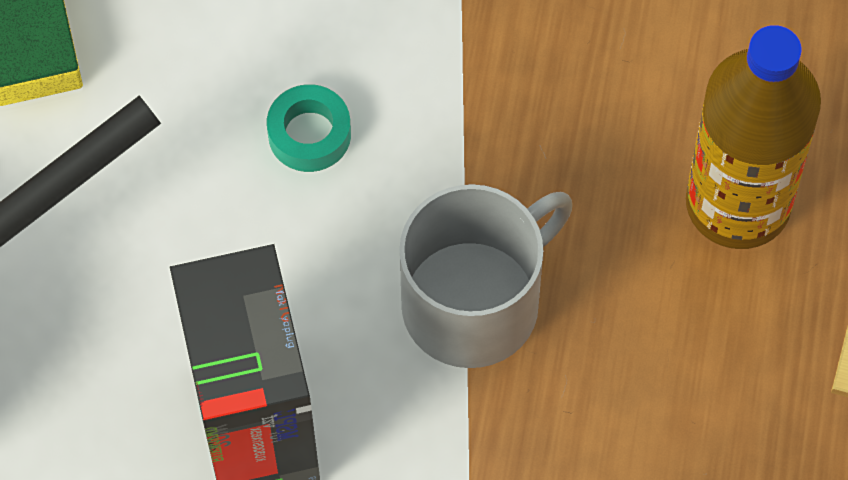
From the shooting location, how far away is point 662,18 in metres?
1.805

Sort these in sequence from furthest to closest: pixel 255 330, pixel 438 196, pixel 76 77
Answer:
pixel 76 77, pixel 438 196, pixel 255 330

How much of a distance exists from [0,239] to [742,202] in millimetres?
454

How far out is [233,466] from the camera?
63.27 inches

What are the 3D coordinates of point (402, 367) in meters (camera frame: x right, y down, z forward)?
(-0.014, 0.080, 1.704)

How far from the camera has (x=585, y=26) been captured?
180.3cm

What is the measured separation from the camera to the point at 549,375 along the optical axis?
170.2cm

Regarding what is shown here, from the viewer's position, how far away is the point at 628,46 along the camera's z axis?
1.797m

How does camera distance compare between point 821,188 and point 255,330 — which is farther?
point 821,188

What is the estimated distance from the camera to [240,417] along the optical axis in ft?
5.043

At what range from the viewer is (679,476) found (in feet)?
5.492

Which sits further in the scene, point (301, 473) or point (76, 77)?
point (76, 77)

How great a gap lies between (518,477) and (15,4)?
0.455 meters

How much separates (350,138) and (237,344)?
26.2cm

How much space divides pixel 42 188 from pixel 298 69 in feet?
0.754

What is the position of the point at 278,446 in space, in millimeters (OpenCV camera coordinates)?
(-86, 121, 1594)

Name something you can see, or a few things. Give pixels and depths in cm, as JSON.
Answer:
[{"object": "bottle", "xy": [753, 141], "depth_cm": 160.1}, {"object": "box", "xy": [247, 366], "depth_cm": 154.0}]

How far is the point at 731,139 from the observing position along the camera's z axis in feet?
5.271
